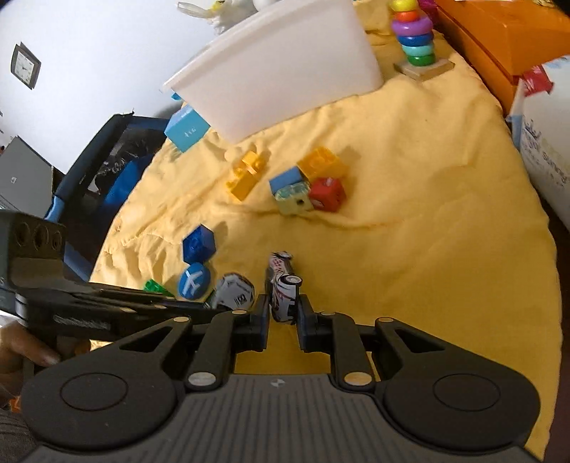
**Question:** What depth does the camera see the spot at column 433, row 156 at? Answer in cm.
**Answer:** 16.6

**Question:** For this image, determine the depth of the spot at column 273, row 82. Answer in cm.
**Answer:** 26.2

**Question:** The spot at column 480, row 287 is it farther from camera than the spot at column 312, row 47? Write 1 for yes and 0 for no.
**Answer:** 0

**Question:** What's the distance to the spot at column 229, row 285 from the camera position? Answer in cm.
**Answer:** 19.2

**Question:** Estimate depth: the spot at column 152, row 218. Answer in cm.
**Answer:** 35.6

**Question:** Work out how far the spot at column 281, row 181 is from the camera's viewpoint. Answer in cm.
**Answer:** 23.2

